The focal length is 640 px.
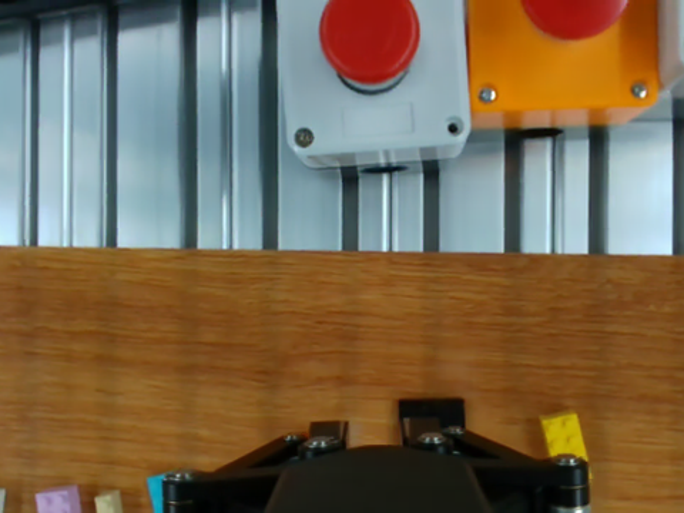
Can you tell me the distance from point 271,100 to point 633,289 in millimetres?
200

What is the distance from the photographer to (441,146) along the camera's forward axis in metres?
0.251

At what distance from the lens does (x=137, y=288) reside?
1.072ft

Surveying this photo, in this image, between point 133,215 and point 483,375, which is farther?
point 133,215

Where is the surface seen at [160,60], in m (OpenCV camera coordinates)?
(-0.090, -0.098, 0.329)

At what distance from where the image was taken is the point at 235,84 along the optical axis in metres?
0.325

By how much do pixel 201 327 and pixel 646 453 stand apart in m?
0.225

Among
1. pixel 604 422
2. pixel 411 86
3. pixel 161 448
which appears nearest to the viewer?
pixel 411 86

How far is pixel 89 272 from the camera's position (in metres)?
0.329

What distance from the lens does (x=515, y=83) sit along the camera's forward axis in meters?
0.248

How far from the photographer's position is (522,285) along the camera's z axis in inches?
12.14

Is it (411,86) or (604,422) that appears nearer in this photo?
(411,86)

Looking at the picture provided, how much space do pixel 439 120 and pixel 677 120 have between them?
0.137 meters

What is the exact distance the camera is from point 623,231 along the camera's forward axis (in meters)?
0.306

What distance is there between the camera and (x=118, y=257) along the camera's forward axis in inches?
12.91

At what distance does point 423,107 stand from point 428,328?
0.114 metres

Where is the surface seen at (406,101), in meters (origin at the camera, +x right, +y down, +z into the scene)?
(0.025, -0.060, 0.248)

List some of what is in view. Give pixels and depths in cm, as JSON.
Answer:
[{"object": "red button", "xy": [368, 40], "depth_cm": 22.1}, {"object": "orange box", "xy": [567, 79], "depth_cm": 24.7}]
